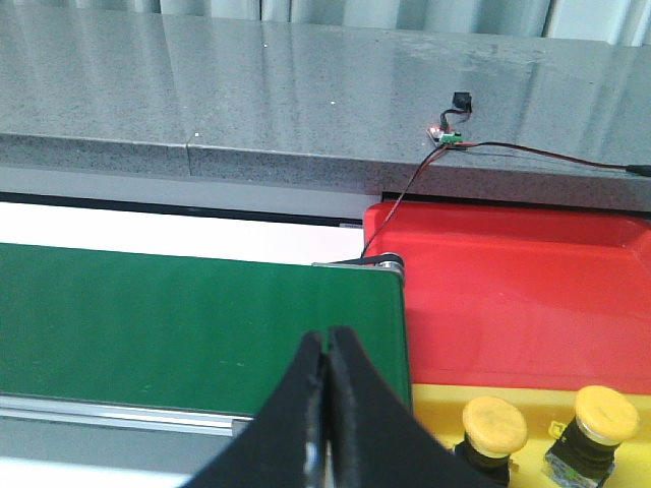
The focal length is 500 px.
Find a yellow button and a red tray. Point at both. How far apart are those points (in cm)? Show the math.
Yellow button: at (495, 426), depth ≈ 29.9 cm
Red tray: at (525, 297), depth ≈ 50.7 cm
Offset across the image ≈ 11.3 cm
Depth offset = 50.7 − 29.9 = 20.8 cm
Straight-line distance = √(offset across the image² + depth offset²) = √(11.3² + 20.8²) = 23.7 cm
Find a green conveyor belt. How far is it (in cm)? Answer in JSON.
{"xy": [103, 325], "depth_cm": 36.2}
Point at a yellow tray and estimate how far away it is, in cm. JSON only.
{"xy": [439, 404], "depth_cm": 36.9}
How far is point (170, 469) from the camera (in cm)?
35.1
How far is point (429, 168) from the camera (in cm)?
53.7
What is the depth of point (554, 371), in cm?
42.9
